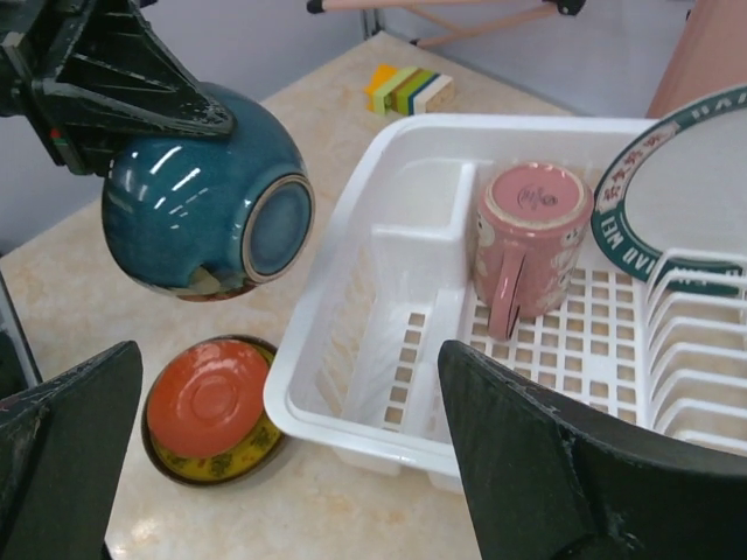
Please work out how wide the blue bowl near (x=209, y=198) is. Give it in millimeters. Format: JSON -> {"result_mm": 108}
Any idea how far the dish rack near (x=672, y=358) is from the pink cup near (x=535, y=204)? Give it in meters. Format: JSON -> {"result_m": 0.178}
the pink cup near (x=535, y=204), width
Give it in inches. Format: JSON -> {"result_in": 3.2}
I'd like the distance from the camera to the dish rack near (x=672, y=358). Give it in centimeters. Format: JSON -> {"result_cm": 41.6}
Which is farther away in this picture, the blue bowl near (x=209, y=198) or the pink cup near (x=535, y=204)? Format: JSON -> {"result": "pink cup"}
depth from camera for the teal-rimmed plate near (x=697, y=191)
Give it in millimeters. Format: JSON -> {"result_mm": 393}
